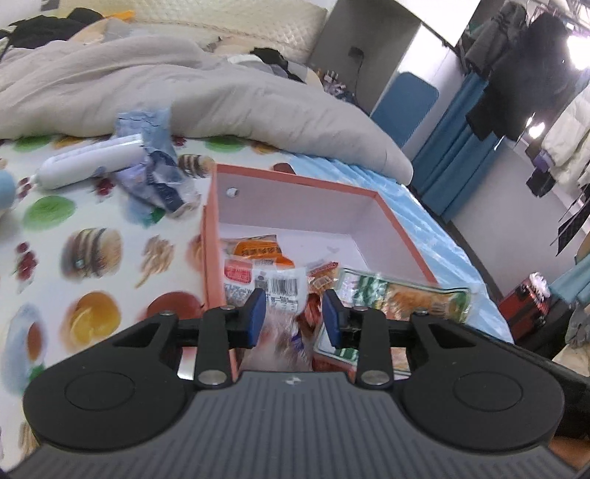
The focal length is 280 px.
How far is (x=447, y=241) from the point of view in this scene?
74.6 centimetres

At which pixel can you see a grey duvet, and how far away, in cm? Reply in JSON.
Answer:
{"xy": [184, 84], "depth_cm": 56.2}

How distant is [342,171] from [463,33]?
1.81 meters

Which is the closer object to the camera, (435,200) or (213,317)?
(213,317)

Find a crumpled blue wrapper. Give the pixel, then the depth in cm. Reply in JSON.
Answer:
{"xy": [155, 173], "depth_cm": 42.7}

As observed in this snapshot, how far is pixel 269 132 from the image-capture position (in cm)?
68.4

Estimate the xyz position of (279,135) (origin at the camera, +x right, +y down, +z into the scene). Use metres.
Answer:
(-0.042, -0.253, 0.697)

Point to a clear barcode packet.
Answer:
[280,286]

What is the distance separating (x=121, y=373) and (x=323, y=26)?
84.58 inches

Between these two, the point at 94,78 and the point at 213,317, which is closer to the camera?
the point at 213,317

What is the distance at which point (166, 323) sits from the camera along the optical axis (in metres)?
0.09

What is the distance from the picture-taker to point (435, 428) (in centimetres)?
3.9

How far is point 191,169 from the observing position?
1.775ft

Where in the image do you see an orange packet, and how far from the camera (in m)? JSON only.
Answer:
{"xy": [258, 250], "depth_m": 0.388}

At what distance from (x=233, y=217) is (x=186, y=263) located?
119mm

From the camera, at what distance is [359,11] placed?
1.51 metres

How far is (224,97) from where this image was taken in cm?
61.6

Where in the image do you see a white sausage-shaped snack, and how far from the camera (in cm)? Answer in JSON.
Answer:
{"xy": [89, 162], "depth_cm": 37.0}

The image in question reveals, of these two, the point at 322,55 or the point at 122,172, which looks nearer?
the point at 122,172

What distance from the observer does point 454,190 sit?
6.579ft

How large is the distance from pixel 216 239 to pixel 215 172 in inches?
5.01

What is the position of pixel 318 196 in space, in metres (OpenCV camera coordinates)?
(0.041, -0.061, 0.481)

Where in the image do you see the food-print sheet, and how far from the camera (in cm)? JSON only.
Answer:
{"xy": [92, 265], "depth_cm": 31.2}
